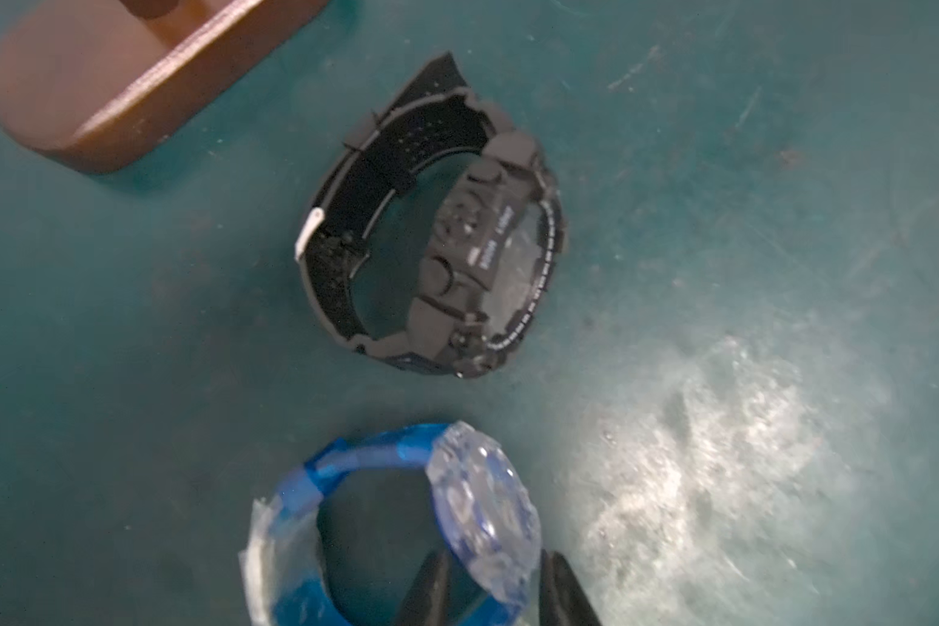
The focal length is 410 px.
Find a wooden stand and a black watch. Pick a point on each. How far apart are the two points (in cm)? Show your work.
Wooden stand: pixel (103, 70), depth ≈ 12.6 cm
Black watch: pixel (495, 247), depth ≈ 8.5 cm
Difference in the image plane ≈ 13.6 cm
Depth difference = 12.6 − 8.5 = 4.1 cm
Total distance = √(difference in the image plane² + depth difference²) = √(13.6² + 4.1²) = 14.2 cm
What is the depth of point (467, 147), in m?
0.13
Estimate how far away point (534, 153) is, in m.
0.09
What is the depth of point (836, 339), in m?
0.12
